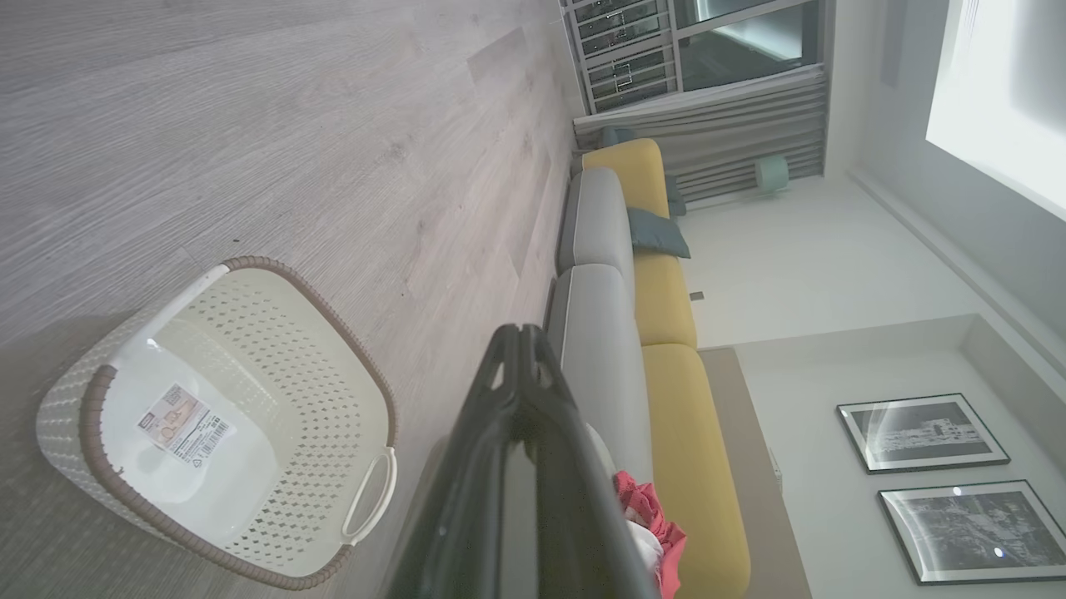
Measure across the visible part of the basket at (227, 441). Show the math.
True size ≈ 24.4 cm
Edge pixels: (148, 531), (337, 317)
Size in the image = √((337 − 148)² + (531 − 317)²) = 286 px
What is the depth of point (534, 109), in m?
2.44
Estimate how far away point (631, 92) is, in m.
4.28
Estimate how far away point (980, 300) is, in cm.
250.3
